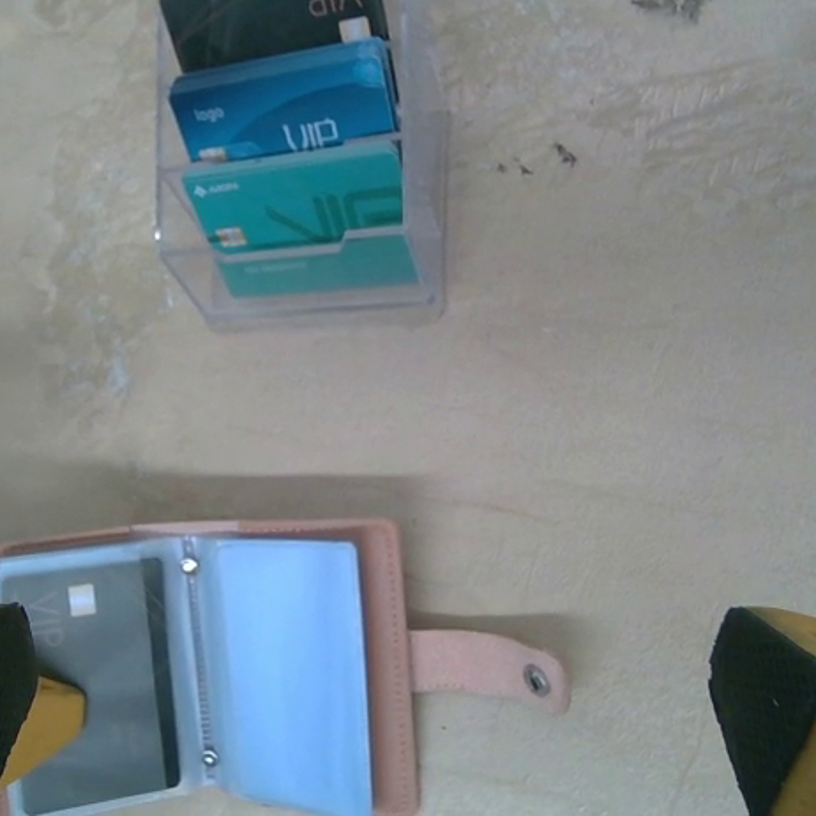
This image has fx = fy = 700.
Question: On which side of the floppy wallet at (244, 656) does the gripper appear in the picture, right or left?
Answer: Right.

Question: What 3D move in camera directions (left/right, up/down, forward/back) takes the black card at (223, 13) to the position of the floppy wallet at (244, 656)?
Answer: Right 1.0 cm; down 23.8 cm; back 1.0 cm.

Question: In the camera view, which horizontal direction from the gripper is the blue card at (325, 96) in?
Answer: Left.

